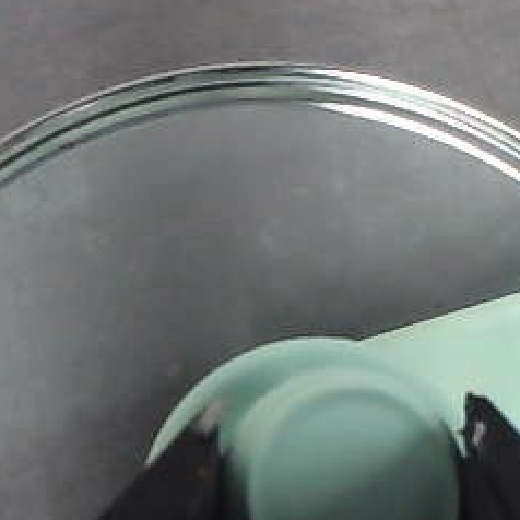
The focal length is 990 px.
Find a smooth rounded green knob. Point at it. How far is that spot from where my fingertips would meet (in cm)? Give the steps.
Where the fingertips would meet: at (350, 440), depth: about 12.3 cm
Smooth rounded green knob: at (341, 505), depth: about 10.5 cm
Ahead = object depth - fingertip depth = 10.5 - 12.3 = -1.8 cm
Right of the fingertips: about -0.1 cm
Down from the fingertips: about 0.2 cm
Straight-line distance = sqrt(ahead^2 + right^2 + down^2) = sqrt((-1.8)^2 + (-0.1)^2 + 0.2^2) = 1.8 cm
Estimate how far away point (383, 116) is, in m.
0.184
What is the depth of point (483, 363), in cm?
19.8
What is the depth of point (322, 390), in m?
0.110
